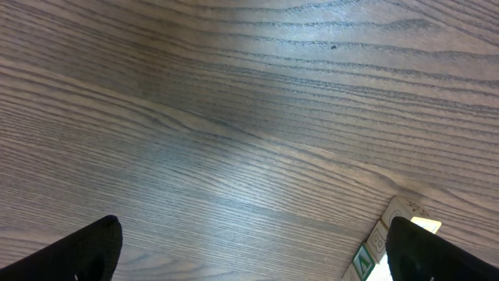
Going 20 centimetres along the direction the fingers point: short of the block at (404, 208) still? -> No.
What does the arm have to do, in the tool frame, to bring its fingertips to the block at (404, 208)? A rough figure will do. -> It's 0.14 metres to the right, 0.08 metres down and 0.11 metres forward.
